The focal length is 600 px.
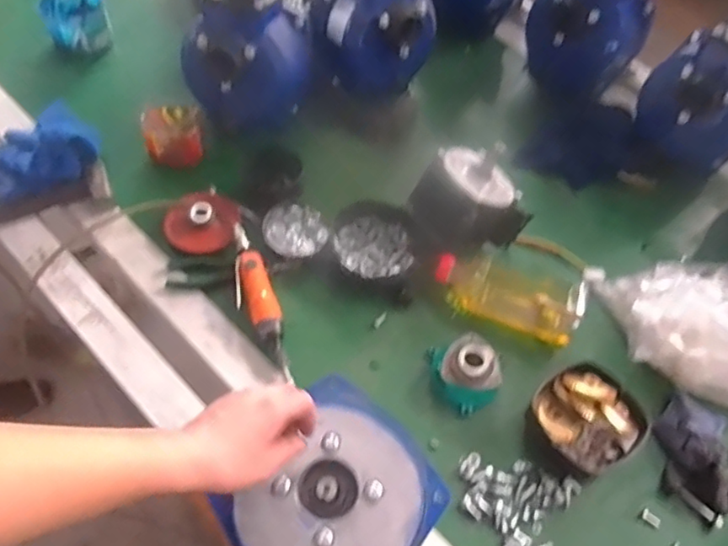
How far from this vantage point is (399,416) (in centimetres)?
82.4

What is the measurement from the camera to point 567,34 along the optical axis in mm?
1070

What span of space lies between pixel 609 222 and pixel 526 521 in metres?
0.54

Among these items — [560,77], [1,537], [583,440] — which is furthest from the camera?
[560,77]

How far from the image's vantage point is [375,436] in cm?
62.9

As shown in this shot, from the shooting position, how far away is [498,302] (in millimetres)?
890

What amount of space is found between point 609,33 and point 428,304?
0.60 metres

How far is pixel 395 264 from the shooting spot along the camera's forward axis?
0.90 meters

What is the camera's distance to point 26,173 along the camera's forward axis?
89.6 cm

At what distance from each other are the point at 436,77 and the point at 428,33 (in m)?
0.30

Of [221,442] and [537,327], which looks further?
[537,327]

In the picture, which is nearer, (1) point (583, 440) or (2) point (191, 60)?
(1) point (583, 440)

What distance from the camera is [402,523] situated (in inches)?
22.85

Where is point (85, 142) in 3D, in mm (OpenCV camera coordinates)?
(-423, -198, 908)

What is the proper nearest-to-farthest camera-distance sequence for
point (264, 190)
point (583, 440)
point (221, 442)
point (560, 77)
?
point (221, 442) → point (583, 440) → point (264, 190) → point (560, 77)

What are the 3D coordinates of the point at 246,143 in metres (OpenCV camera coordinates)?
(-0.202, -0.222, 1.026)

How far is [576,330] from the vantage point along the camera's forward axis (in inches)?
34.04

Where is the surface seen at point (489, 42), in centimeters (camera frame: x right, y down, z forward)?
(26.6, -49.0, 127.0)

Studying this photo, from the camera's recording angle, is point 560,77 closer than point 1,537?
No

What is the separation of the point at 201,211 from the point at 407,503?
1.781 ft

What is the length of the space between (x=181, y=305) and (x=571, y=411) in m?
0.56

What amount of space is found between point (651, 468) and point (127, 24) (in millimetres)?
1205

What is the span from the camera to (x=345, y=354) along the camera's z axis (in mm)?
876
